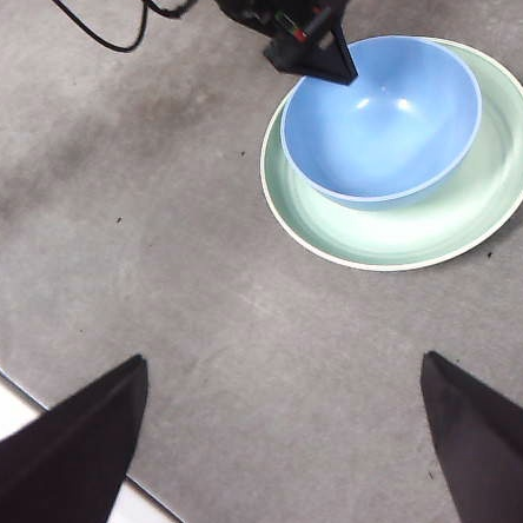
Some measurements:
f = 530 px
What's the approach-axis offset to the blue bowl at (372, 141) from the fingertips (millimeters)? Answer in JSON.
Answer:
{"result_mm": 323}
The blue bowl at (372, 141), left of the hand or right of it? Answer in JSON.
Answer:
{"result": "right"}
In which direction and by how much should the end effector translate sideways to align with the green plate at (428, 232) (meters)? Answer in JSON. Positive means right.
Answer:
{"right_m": 0.10}
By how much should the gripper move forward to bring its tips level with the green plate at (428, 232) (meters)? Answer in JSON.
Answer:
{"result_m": 0.25}
